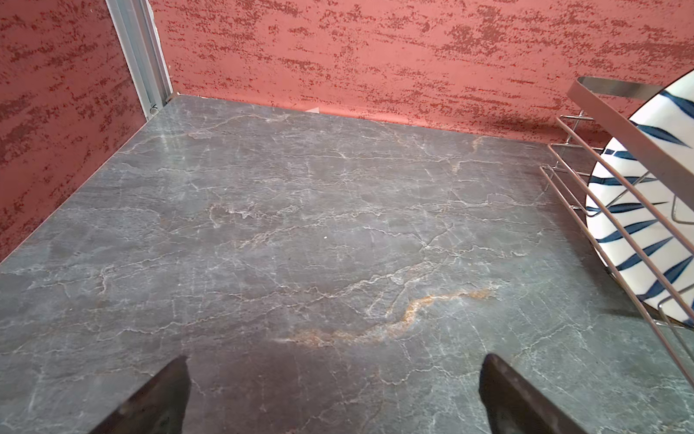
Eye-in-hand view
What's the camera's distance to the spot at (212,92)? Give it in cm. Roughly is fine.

43cm.

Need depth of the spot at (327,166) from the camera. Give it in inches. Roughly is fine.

13in.

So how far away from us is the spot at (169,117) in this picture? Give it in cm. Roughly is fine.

36cm.

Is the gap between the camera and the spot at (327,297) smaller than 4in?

No.

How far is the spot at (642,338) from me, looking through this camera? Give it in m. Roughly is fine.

0.24m.

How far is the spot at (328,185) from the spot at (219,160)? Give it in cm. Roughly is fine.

12cm.

